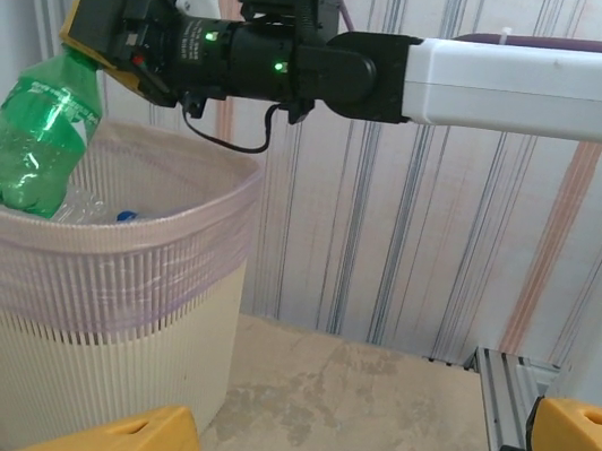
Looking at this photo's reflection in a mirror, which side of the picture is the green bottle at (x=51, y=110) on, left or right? right
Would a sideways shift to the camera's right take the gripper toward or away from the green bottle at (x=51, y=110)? away from
